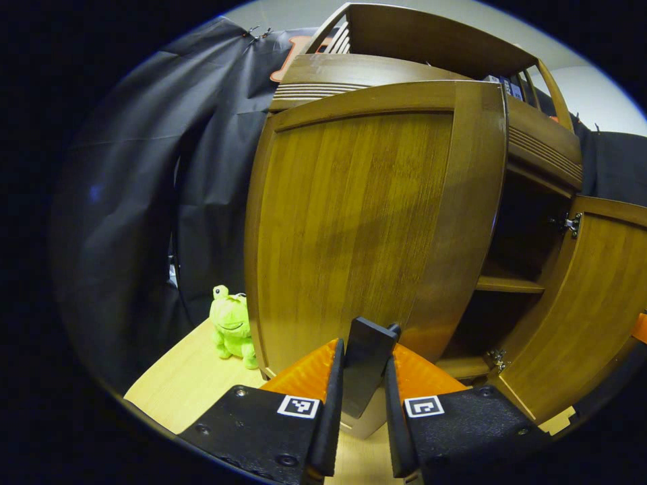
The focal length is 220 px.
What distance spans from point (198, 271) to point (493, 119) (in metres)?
0.780

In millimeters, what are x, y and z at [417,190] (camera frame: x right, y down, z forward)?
(48, -31, 102)

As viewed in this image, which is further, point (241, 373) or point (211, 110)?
point (211, 110)

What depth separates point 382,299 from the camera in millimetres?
122

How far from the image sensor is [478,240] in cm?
8.1

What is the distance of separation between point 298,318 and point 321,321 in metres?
0.030

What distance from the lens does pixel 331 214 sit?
14.1cm

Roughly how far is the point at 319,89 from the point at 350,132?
0.088 metres

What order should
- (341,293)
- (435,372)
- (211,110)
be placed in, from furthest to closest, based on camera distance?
1. (211,110)
2. (341,293)
3. (435,372)

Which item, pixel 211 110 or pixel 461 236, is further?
pixel 211 110

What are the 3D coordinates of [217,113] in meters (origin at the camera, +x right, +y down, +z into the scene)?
(-0.368, -0.460, 0.515)

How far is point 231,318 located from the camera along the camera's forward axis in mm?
322

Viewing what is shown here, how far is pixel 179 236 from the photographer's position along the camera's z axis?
1.834 feet

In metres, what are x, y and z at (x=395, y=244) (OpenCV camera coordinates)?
(0.039, 0.001, 0.114)

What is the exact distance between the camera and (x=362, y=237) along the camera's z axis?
12.6 centimetres

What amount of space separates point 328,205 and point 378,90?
0.095 meters

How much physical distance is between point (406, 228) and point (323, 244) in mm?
61

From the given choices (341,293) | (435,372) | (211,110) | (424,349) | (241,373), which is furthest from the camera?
(211,110)

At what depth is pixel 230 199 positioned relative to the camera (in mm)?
629

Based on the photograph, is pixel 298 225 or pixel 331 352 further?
pixel 298 225

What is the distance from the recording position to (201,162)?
1.772ft

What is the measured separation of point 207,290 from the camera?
26.31 inches

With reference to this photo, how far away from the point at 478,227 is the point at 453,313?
5.3 cm
